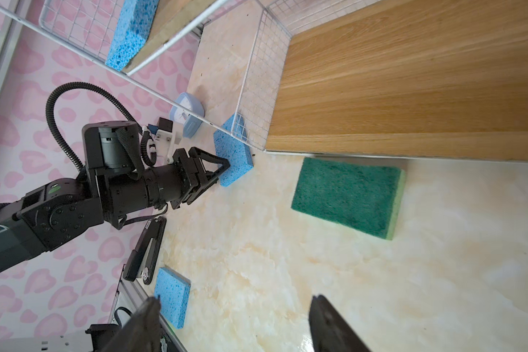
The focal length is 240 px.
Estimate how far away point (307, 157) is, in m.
0.331
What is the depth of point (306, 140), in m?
0.347
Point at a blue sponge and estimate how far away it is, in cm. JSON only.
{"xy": [171, 285], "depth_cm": 51.1}
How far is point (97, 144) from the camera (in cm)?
31.0
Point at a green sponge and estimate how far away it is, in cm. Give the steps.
Position in the image: (350, 194)
Edges: (298, 180), (399, 205)
Apparent span = sqrt((399 - 298)^2 + (205 - 180)^2) = 104 px
True span ≈ 11.5 cm
Distance = focal length * true span / apparent span = 240 * 11.5 / 104 = 26.5 cm
